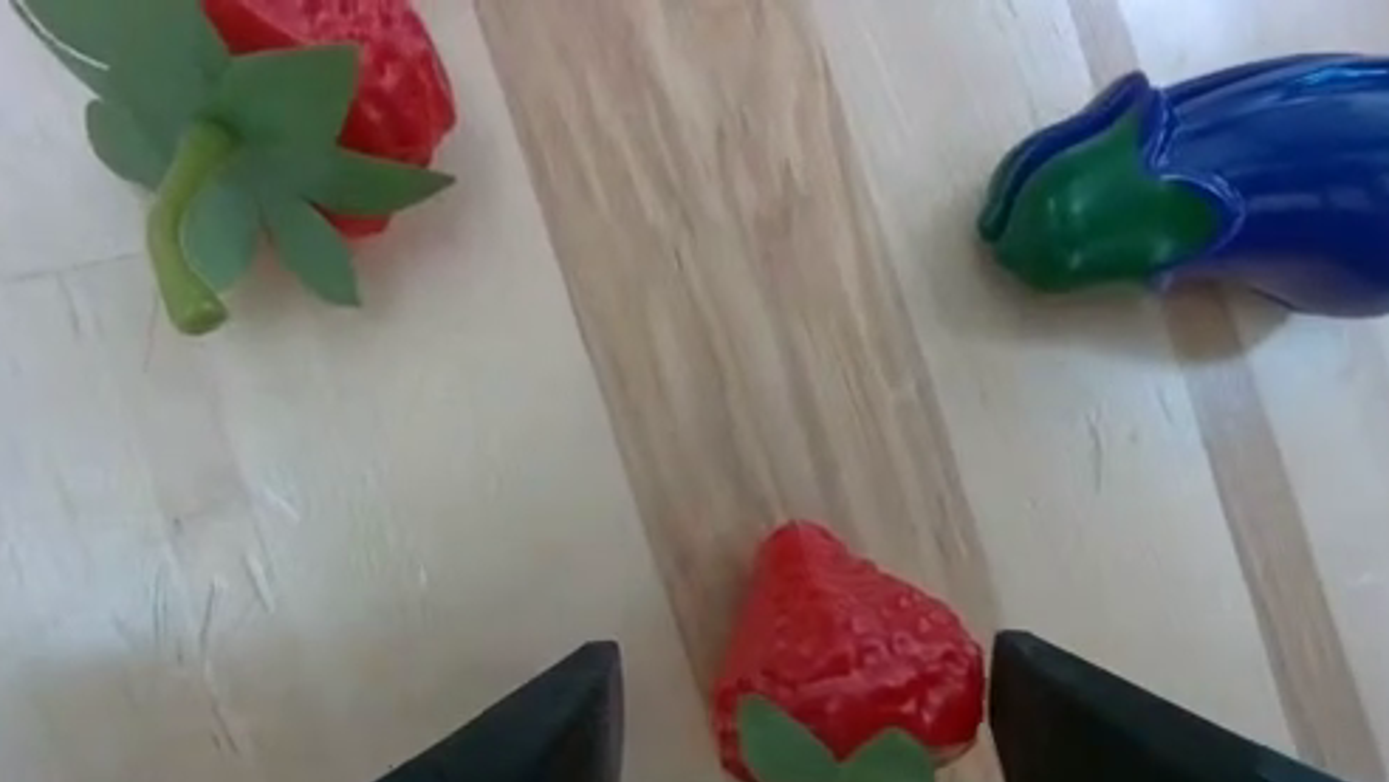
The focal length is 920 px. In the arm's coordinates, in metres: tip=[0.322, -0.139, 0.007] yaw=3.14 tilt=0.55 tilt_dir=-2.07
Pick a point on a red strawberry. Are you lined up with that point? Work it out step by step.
Red strawberry: pixel (856, 650)
Spot straight below the gripper: (802, 677)
Offset right in the picture ≈ 0.001 m
Offset up in the picture ≈ 0.003 m
Picture right, in the arm's axes = (cos(yaw), sin(yaw)) = (cos(3.14), sin(3.14)) = (-1.000, 0.002)
Picture up, in the arm's axes = (-sin(yaw), cos(yaw)) = (-0.002, -1.000)
Move = offset right × picture right + offset up × picture up = 0.001 × (-1.000, 0.002) + 0.003 × (-0.002, -1.000) = (-0.001, -0.003) m
Goal = tip + move = (0.322, -0.139) + (-0.001, -0.003) = (0.321, -0.142) m
Distance to move = √((-0.001)² + (-0.003)²) = 0.003 m
Lined up (within 0.02 m)? 0.003 < 0.02, so yes
